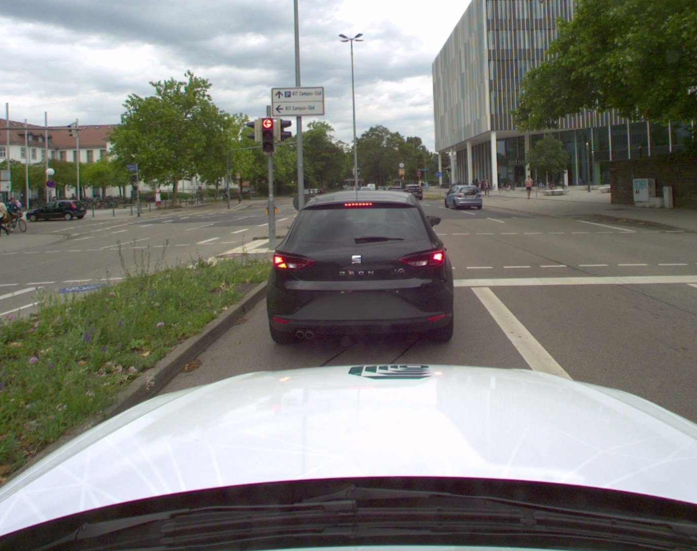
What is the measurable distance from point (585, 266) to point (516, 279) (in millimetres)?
1761

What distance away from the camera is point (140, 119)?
43.6 meters

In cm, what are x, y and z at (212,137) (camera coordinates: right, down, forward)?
(-1277, -1290, 4548)

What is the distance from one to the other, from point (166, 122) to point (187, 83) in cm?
817

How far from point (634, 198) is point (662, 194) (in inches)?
83.8

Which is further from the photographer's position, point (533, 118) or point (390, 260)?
point (533, 118)

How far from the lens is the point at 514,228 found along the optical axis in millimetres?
16090

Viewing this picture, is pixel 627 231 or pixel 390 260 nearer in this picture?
pixel 390 260

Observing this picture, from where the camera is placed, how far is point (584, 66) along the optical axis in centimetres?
1675

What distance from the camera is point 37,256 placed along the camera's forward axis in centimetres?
1464

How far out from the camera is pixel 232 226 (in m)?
22.9

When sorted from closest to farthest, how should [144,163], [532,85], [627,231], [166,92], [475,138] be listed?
[627,231] → [532,85] → [144,163] → [166,92] → [475,138]

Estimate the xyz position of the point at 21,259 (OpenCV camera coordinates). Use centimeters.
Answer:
(-894, -53, 1430)

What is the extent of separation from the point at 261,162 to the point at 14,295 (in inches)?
2579

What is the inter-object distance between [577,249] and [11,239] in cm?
2264

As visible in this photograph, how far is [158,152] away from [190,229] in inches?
859

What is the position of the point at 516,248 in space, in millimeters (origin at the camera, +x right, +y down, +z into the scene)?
(3781, -602, 10866)

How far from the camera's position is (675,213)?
707 inches

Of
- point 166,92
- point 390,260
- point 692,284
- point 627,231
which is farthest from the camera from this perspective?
point 166,92

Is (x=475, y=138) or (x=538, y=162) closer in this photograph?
(x=538, y=162)

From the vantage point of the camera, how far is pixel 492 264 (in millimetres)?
8988

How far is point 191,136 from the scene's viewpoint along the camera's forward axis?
42005mm

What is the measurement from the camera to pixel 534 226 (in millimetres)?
16463
